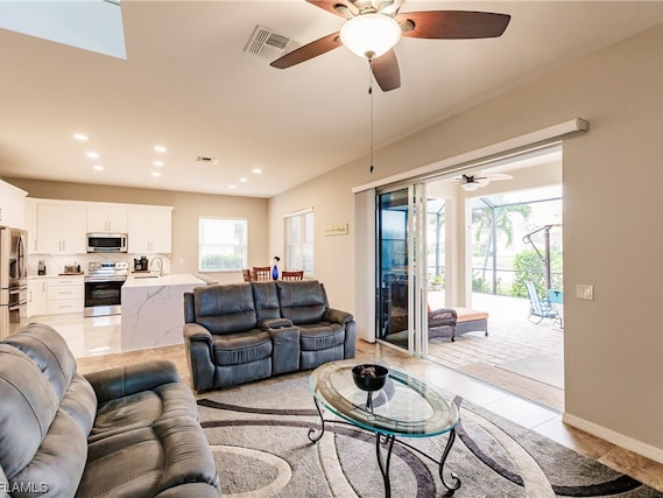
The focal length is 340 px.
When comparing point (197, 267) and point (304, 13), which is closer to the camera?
point (304, 13)

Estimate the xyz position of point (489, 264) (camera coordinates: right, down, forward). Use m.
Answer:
(4.28, 0.40, 9.10)

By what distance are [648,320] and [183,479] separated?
9.28ft

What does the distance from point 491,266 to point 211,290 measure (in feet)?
25.2

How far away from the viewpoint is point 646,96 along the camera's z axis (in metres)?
2.21

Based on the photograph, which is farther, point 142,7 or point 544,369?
point 544,369

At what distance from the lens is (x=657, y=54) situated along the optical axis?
85.1 inches

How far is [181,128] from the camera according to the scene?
421 cm

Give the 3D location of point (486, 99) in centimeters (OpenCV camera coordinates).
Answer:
(149, -144, 325)

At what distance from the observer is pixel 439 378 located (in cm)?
356

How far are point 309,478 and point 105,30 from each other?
11.1ft

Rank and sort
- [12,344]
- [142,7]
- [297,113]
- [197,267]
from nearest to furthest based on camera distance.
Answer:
[12,344]
[142,7]
[297,113]
[197,267]

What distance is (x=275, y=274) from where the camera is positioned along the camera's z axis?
593cm

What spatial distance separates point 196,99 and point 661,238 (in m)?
3.93

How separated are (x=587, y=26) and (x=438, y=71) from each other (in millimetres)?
1009

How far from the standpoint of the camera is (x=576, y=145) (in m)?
2.59

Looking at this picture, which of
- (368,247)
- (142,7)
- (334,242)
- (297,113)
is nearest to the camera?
(142,7)

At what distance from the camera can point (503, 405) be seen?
2935 millimetres

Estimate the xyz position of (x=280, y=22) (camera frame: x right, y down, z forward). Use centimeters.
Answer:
(-33, -148, 227)

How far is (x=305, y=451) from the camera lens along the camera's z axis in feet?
7.48

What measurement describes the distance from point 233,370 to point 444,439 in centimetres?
197

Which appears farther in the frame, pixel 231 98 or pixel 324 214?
pixel 324 214

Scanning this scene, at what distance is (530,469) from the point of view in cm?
207
